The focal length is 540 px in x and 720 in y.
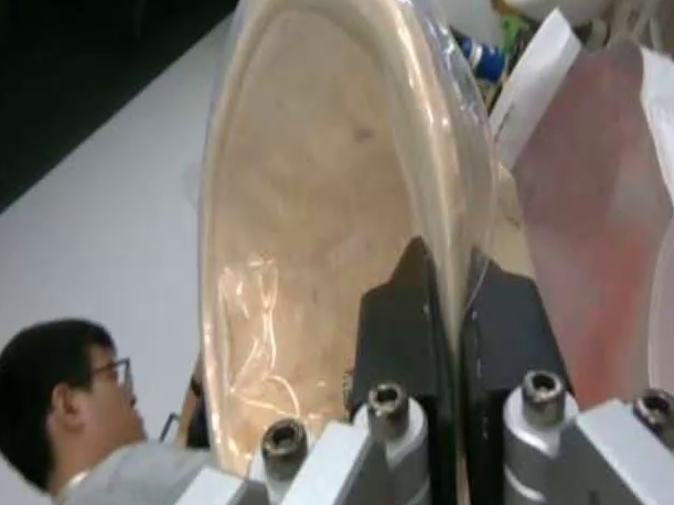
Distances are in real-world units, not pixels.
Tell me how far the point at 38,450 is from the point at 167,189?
354.3 cm

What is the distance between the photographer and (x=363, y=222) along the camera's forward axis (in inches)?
7.52

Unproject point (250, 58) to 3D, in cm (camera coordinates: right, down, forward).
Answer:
(-2.9, -5.0, 18.8)

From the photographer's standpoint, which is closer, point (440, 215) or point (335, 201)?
point (440, 215)

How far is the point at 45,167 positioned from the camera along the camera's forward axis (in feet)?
13.33

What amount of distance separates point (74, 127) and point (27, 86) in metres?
0.49

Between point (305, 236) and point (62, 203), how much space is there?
4.27m

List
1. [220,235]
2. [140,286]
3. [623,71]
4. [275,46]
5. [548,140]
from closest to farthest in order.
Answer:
[275,46]
[220,235]
[623,71]
[548,140]
[140,286]

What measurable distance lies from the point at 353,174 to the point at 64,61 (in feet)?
17.48

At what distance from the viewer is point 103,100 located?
4698 millimetres

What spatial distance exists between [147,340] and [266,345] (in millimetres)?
3598

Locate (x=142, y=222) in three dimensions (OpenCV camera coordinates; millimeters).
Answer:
(-1423, -172, 4145)

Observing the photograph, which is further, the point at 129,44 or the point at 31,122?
the point at 129,44

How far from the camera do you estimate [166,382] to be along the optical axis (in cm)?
344.0

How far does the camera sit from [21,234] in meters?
3.77

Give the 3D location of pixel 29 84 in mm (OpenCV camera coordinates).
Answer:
(-2432, -1010, 4488)

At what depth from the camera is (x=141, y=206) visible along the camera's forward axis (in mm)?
4226

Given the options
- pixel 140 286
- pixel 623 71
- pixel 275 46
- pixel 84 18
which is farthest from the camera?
pixel 84 18

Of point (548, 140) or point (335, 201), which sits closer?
point (335, 201)

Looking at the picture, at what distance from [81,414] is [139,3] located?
200.67 inches

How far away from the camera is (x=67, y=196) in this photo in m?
4.07

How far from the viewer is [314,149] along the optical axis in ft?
0.63

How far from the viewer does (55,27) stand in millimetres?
5033
